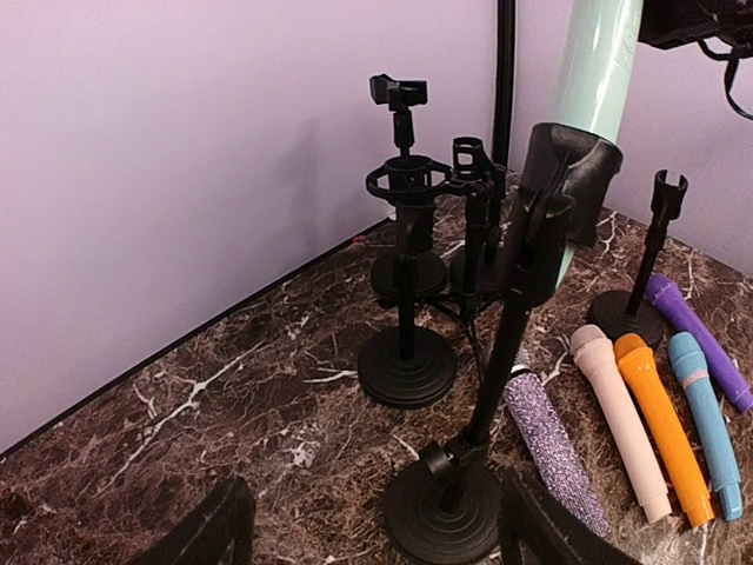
<question>left or right of the gripper, the microphone near x=592, y=350?</question>
<answer>right</answer>
<question>How far forward is the microphone near x=592, y=350, measured from the fingertips along where the gripper points in centimetres? Just the number.</question>
<answer>26.7</answer>
